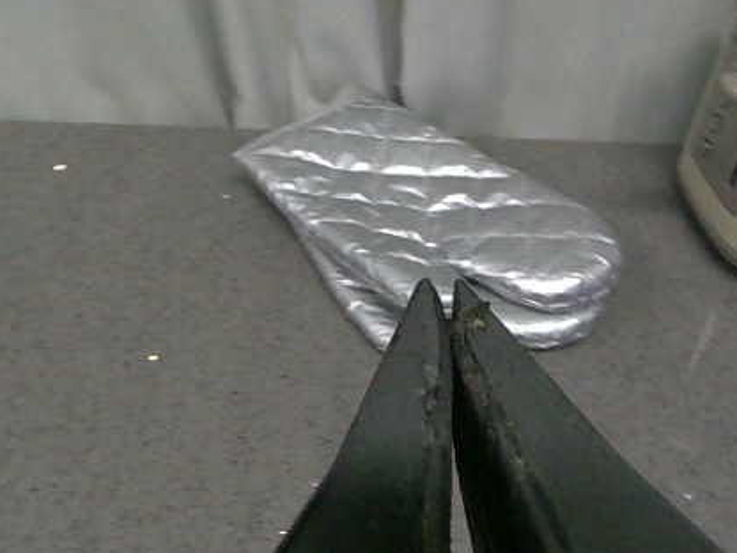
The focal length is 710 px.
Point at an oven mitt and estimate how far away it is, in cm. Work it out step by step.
Pixel: (394, 204)
Edges: (243, 147), (587, 334)
Apparent size = √((587 - 243)² + (334 - 147)²) = 392 px
Actual size ≈ 28.2 cm
Distance from the camera = focal length × actual size / apparent size = 710 × 28.2 / 392 = 51.1 cm
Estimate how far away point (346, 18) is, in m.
0.572
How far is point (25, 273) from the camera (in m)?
0.482
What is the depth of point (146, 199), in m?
0.554
